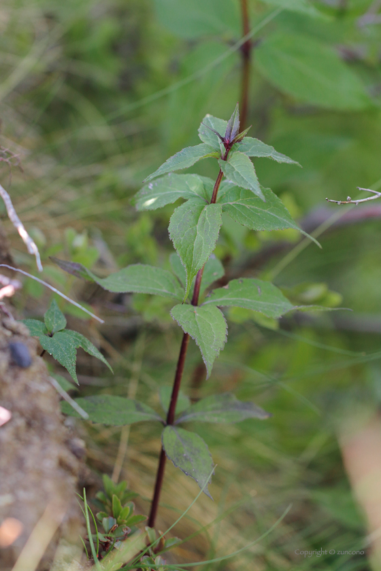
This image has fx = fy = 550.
Pick the larger object: the small seedling @ column 61, row 339 or the pointed green leaf @ column 130, row 279. Looks like the pointed green leaf.
I'm curious how long the plant stem @ column 180, row 376 is. In inches, please. Around 12.1 inches, longest side.
